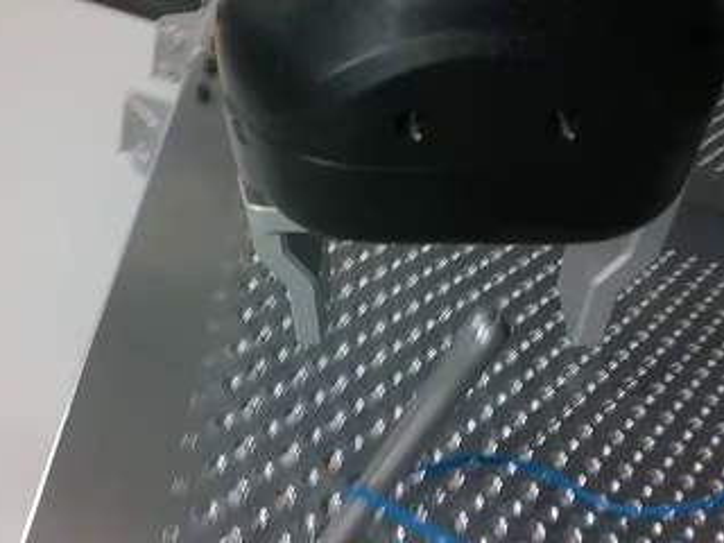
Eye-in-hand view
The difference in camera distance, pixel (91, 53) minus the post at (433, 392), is 0.27 meters.
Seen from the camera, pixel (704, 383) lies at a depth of 0.42 meters.
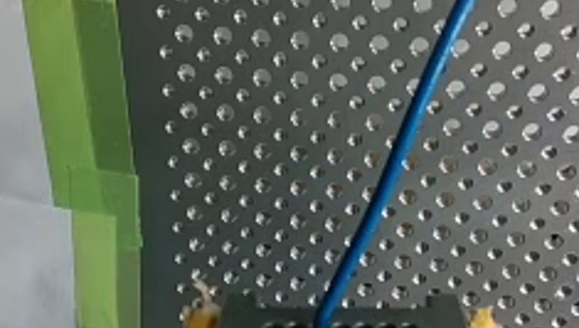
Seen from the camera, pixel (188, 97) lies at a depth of 0.40 meters.
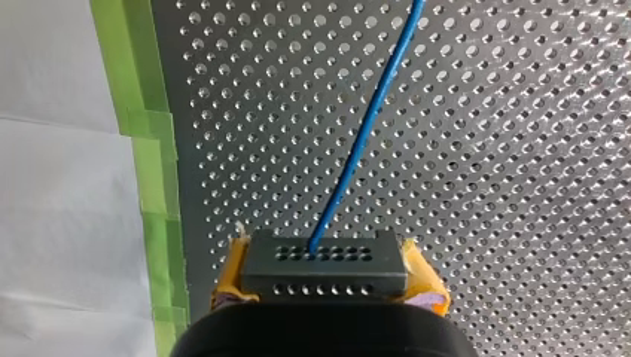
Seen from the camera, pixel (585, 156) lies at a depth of 0.39 meters.
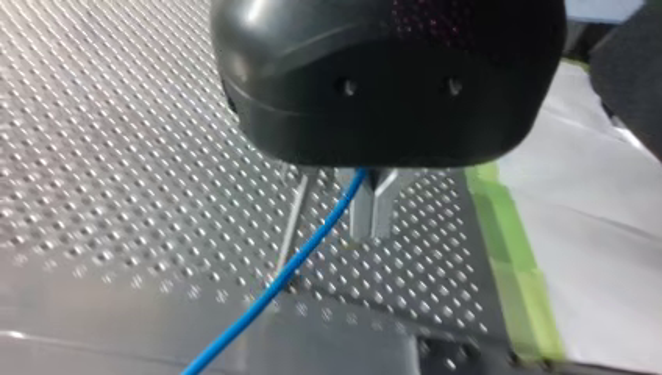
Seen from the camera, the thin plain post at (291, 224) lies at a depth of 0.33 meters.
